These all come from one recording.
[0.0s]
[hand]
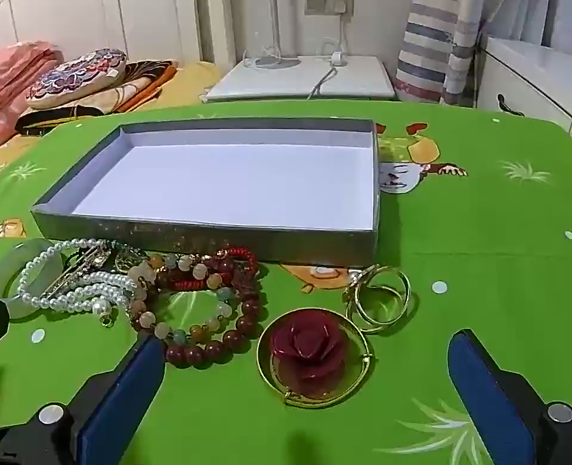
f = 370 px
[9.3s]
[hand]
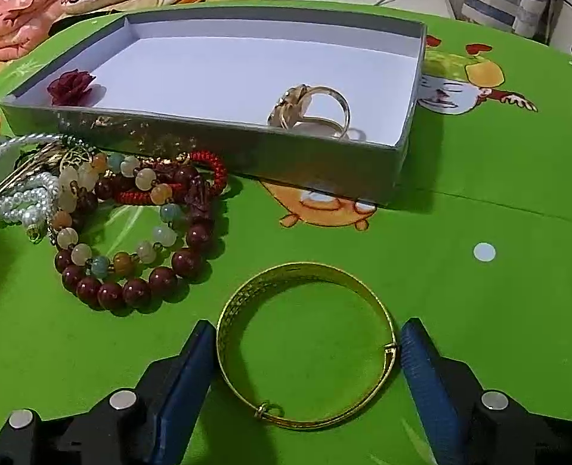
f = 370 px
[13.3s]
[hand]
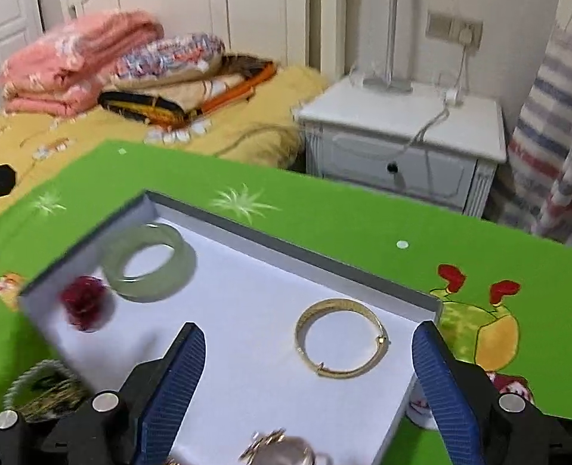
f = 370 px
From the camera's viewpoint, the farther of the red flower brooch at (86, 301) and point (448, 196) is point (448, 196).
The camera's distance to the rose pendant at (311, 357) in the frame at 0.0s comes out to 17.3 centimetres.
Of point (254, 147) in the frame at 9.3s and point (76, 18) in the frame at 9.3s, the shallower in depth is point (254, 147) in the frame at 9.3s.
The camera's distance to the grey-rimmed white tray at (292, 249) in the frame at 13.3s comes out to 28.2 centimetres.
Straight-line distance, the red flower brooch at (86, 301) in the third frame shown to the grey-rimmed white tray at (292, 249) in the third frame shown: 17.2 centimetres.
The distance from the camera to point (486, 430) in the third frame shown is 6.3 centimetres.
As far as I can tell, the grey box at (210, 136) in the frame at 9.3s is 16.4 centimetres from the camera.
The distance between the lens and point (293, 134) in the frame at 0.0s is 36.8 centimetres.
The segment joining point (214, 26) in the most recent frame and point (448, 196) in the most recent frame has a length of 106.5 centimetres.
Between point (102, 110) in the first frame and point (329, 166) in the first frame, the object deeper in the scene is point (102, 110) in the first frame.
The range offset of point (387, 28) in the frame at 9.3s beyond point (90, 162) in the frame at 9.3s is 6.5 centimetres.
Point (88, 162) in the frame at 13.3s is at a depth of 47.7 centimetres.
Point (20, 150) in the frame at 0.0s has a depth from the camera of 93.0 centimetres.
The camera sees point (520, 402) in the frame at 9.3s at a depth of 10.0 centimetres.
